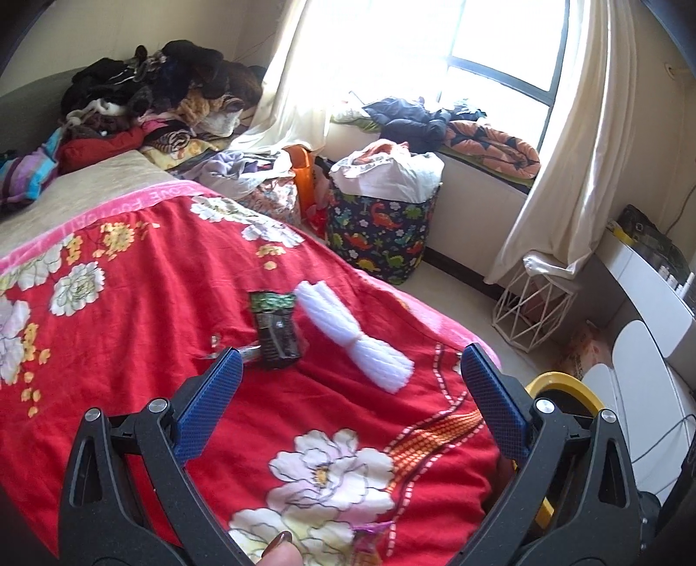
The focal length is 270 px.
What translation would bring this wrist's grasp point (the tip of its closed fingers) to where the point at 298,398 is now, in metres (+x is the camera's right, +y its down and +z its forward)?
(-0.046, 0.079, 0.101)

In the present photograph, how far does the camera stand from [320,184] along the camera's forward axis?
157.2 cm

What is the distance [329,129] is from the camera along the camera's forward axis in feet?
5.07

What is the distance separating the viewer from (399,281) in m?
1.36

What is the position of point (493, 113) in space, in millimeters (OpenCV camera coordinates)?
(1082, -1212, 1492)

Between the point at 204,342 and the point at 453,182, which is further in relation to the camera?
the point at 453,182

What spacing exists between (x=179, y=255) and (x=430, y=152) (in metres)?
1.26

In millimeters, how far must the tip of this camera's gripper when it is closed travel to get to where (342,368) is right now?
153

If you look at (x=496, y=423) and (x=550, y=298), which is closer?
(x=496, y=423)

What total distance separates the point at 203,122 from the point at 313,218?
36.44 inches

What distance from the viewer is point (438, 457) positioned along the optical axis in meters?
0.20

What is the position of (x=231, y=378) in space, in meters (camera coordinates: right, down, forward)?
(-0.049, 0.042, 0.099)

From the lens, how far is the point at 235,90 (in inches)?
48.96

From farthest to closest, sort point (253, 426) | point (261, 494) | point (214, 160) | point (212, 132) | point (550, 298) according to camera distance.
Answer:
1. point (212, 132)
2. point (214, 160)
3. point (550, 298)
4. point (253, 426)
5. point (261, 494)

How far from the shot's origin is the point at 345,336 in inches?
10.80

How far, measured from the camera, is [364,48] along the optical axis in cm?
140.5

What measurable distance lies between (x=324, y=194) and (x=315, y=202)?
102 mm

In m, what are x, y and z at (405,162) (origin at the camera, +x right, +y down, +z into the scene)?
(0.249, -0.493, 1.062)

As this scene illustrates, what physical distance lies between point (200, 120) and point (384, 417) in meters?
1.63

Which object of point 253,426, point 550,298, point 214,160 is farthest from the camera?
point 214,160

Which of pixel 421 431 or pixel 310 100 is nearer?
pixel 421 431

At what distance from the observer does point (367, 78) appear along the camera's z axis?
154.1 centimetres

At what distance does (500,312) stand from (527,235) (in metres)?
0.42

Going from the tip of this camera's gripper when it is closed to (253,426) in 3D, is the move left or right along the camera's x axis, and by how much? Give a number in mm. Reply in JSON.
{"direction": "left", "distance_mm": 81}

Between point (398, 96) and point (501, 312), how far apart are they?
1503 mm

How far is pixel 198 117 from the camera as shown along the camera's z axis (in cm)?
113.6

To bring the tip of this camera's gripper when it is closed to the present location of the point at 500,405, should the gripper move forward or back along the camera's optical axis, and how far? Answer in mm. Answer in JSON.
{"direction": "back", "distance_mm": 56}
